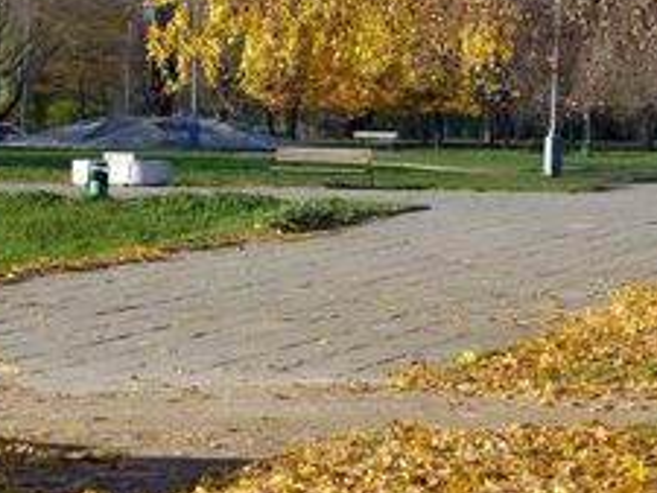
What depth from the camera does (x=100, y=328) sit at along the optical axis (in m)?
20.0

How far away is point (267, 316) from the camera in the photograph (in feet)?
67.8

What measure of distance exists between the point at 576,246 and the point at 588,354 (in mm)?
12181

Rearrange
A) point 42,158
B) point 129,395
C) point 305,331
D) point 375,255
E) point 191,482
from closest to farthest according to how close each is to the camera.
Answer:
1. point 191,482
2. point 129,395
3. point 305,331
4. point 375,255
5. point 42,158

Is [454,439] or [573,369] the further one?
[573,369]

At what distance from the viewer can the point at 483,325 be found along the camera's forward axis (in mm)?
19917

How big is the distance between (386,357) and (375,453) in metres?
6.77

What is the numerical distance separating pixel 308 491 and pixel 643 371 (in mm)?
5781

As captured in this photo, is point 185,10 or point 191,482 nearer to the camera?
point 191,482

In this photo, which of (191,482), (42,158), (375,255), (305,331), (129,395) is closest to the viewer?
(191,482)

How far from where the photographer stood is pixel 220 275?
80.6ft

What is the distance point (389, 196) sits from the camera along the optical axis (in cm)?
3901

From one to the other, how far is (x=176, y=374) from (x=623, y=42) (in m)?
5.65

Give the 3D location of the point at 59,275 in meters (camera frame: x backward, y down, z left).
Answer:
(-24.93, 0.31, 2.86)

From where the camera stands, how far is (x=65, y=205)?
113 feet

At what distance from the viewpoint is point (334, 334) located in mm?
19343

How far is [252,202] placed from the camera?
113ft

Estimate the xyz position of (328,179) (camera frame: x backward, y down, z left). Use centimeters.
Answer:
(-4446, -128, 0)

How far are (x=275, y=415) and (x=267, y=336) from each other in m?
5.02

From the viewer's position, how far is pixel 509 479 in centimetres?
972

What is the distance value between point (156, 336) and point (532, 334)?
311 cm

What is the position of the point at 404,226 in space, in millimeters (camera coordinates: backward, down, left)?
(-31722, -278, -1032)

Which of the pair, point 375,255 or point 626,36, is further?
point 375,255
